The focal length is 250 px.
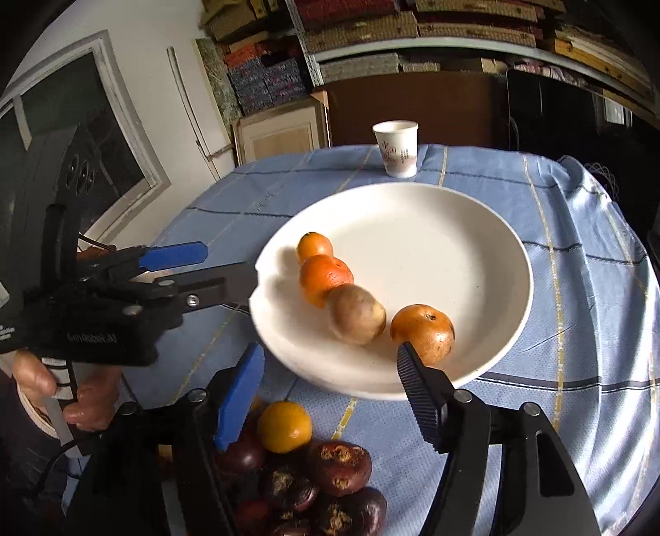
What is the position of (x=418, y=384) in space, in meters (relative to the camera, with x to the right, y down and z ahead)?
(0.033, 0.039, 0.086)

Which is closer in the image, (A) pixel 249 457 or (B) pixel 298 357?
(A) pixel 249 457

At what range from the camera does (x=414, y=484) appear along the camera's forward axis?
117mm

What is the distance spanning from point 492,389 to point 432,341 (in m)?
0.069

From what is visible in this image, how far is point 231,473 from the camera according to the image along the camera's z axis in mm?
126

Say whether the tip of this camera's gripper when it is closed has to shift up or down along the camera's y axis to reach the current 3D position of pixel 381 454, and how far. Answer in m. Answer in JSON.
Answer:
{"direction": "down", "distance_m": 0.078}

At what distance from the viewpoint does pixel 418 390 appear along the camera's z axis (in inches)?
3.35

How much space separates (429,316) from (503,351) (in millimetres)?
56

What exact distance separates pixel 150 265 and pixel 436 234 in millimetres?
272

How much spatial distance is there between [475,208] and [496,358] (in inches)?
6.87

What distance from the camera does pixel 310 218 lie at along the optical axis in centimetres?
29.0

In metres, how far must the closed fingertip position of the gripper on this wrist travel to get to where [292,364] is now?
0.045

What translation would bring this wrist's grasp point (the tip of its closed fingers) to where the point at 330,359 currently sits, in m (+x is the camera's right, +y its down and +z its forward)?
(-0.002, 0.021, 0.052)

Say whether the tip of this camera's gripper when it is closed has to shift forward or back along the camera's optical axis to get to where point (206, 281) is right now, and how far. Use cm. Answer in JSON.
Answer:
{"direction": "back", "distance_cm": 2.5}

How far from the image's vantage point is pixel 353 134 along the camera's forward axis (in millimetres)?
1115

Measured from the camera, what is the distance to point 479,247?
0.224 metres

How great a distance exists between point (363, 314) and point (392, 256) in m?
0.106

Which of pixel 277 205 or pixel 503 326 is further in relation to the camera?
pixel 277 205

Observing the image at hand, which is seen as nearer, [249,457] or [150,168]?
[249,457]

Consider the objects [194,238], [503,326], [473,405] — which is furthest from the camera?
[194,238]

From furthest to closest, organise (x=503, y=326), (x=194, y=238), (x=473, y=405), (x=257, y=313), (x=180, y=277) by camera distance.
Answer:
(x=194, y=238), (x=257, y=313), (x=503, y=326), (x=180, y=277), (x=473, y=405)

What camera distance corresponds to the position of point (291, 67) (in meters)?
1.017

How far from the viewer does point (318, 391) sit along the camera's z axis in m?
0.180

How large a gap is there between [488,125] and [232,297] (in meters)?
1.198

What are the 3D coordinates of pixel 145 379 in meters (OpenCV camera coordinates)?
(-0.217, 0.114, 0.221)

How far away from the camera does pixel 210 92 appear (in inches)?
43.39

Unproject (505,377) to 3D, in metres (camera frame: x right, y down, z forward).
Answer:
(0.129, 0.071, 0.147)
